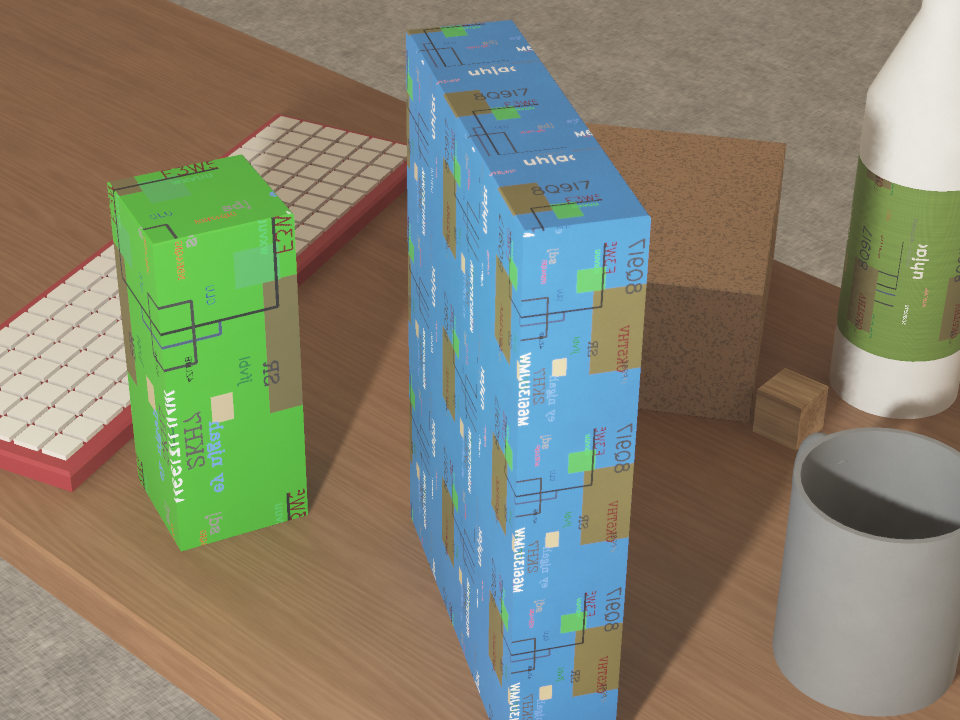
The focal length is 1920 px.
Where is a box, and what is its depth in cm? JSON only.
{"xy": [521, 369], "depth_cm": 75.9}
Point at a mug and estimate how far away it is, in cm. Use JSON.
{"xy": [868, 589], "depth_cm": 87.2}
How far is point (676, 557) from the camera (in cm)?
100.9
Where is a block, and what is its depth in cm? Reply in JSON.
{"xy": [790, 408], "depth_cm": 108.0}
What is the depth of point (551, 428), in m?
0.779
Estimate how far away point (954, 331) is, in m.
1.093
